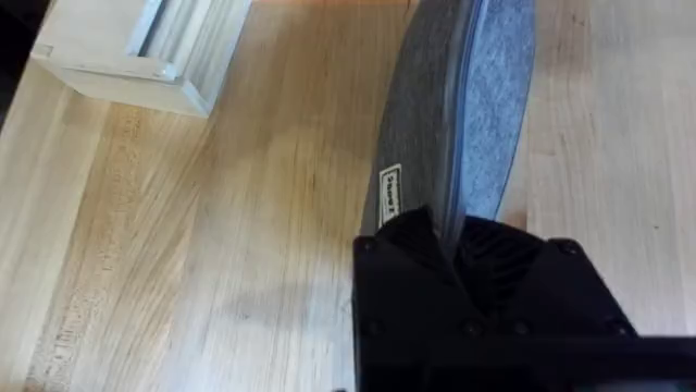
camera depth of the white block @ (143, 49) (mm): 266
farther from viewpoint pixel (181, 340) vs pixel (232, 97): pixel (232, 97)
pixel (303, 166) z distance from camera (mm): 291
